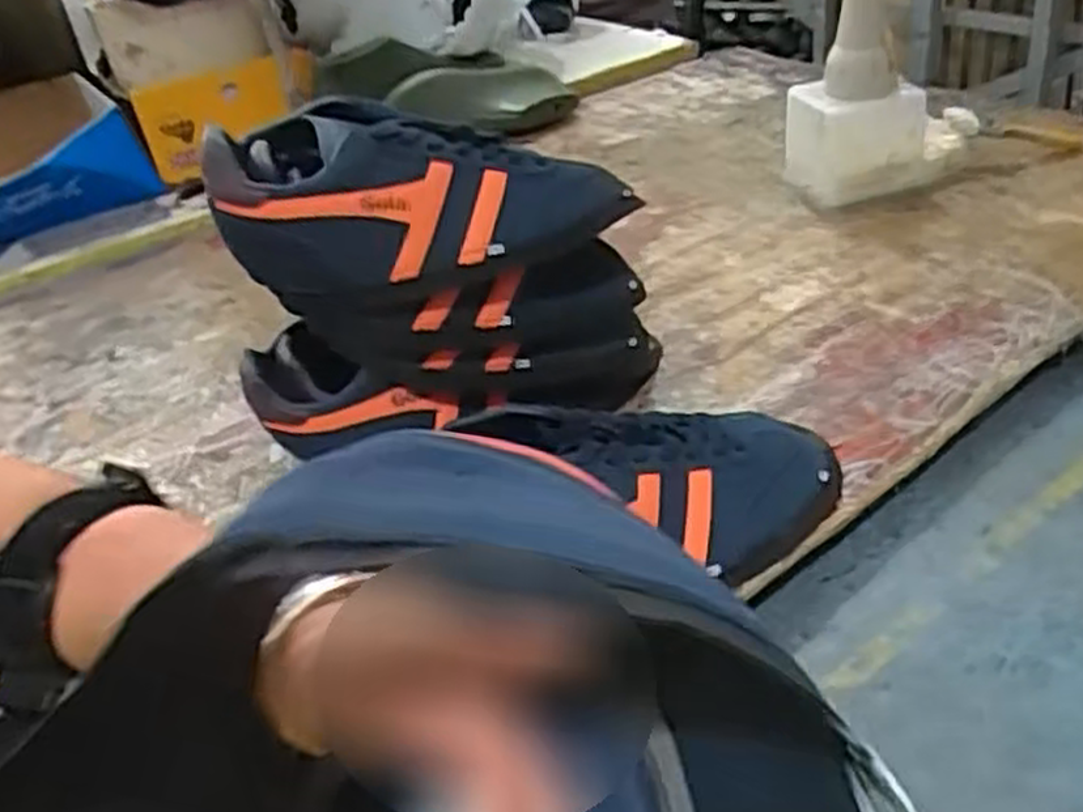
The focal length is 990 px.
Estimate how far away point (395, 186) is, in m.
0.594
